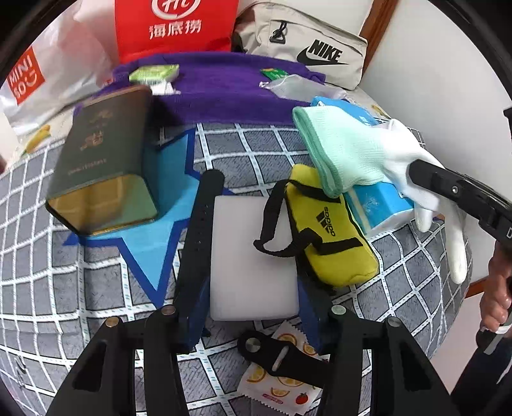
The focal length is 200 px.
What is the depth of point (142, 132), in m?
0.110
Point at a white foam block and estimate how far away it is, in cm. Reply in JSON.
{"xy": [251, 283], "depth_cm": 10.4}
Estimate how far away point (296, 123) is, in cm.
12.7
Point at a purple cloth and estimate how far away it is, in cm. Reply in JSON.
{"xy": [219, 87], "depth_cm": 24.0}
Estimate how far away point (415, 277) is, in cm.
16.0
